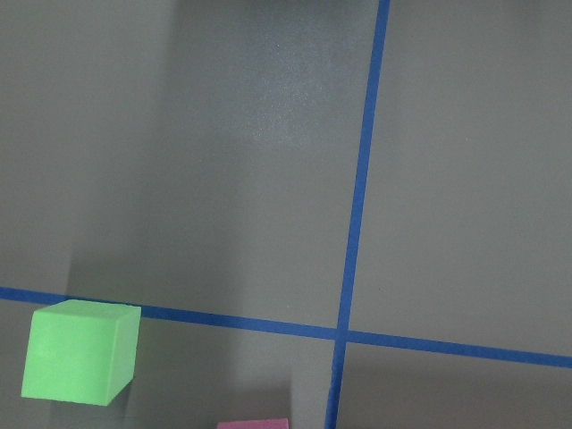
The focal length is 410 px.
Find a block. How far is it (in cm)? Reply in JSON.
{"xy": [82, 344], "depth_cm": 29.2}
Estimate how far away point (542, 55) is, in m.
0.38
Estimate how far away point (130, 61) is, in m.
0.36
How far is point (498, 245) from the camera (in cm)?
37.3
